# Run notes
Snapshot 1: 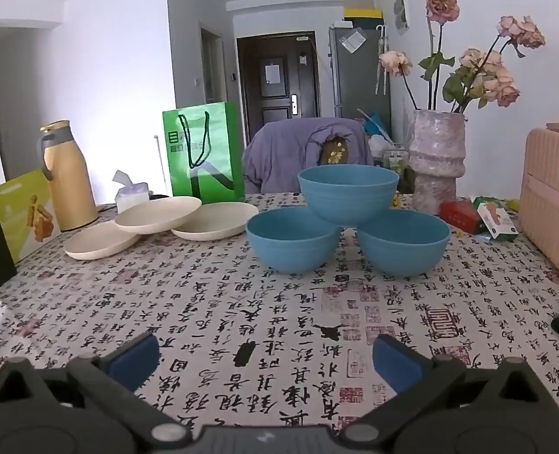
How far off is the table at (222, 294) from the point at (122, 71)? Best guess: 340.6 cm.
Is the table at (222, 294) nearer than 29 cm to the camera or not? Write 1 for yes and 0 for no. 0
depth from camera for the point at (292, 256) It's about 48.3 cm away.
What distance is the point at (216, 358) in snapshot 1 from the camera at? Maybe 35.8 cm.
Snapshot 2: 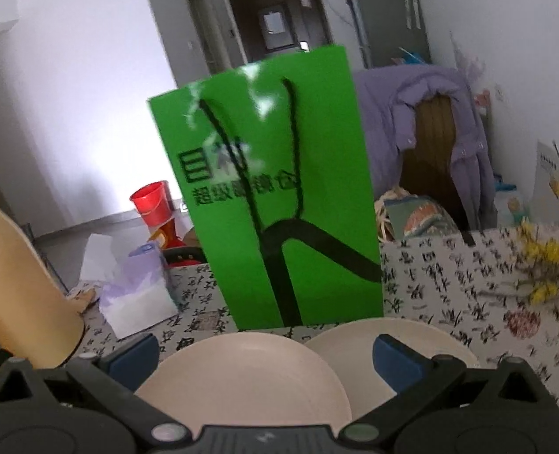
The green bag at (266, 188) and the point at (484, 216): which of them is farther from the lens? The point at (484, 216) is farther.
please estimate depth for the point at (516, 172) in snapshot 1 Roughly 90.3 cm from the viewpoint.
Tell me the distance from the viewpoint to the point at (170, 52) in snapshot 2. Maybe 238.5 cm.
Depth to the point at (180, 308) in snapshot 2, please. The point at (180, 308) in snapshot 2 sits about 46.2 cm away.
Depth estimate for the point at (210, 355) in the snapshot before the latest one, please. Roughly 36.0 cm from the viewpoint.
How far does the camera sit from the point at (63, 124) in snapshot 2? Close to 266.6 cm.
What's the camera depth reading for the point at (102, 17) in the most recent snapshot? Maybe 209.2 cm.
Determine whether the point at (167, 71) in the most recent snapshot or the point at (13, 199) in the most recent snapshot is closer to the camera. The point at (167, 71) in the most recent snapshot is closer.
